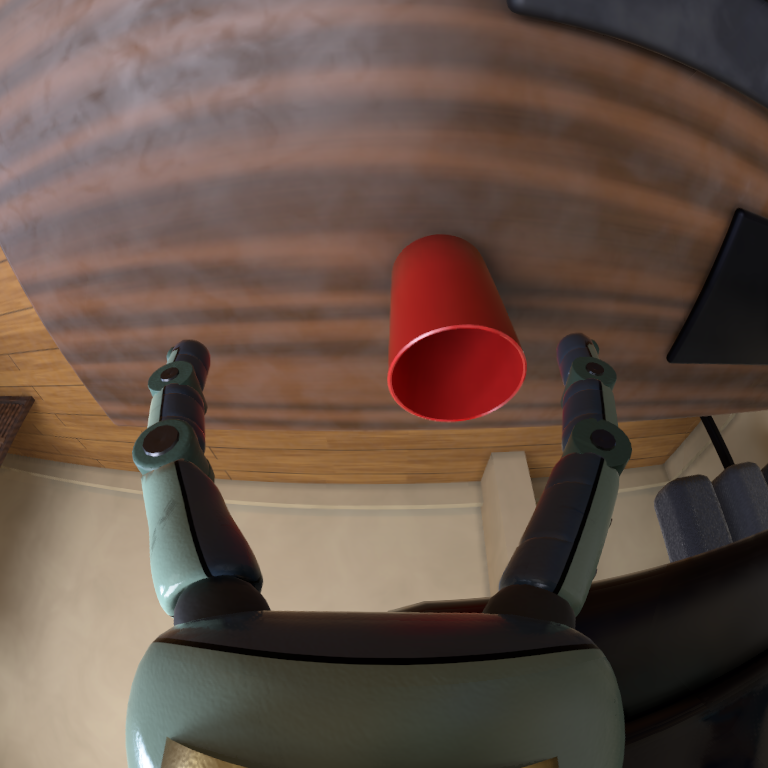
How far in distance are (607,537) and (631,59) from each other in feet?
7.521

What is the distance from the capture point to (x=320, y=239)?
0.253m

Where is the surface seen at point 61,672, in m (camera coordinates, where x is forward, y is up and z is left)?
(1.213, -1.680, 1.878)

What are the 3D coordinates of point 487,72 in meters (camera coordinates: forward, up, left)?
(0.165, 0.179, -0.059)

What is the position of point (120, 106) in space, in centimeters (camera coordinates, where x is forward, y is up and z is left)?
(16.4, 18.2, 17.3)

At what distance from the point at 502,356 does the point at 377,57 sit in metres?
0.196

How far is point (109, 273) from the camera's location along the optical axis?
26.2 cm

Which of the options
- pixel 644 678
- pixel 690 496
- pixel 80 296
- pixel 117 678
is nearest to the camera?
pixel 644 678

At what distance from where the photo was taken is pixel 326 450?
1.789 metres

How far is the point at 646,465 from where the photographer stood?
199.1 cm

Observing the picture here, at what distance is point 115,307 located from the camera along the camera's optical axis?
0.289 meters

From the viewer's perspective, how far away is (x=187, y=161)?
202 mm

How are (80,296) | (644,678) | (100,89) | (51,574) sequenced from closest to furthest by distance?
(644,678), (100,89), (80,296), (51,574)

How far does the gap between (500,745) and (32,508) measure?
336.7 cm

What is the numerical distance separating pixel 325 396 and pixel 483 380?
0.605 ft

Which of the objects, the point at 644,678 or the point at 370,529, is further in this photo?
the point at 370,529

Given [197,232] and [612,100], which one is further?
[197,232]

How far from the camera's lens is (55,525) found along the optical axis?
1858 mm

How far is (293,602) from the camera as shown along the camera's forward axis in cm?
168.8

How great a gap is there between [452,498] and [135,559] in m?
1.887

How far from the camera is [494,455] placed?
1792 mm

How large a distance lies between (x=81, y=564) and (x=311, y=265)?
8.659 feet
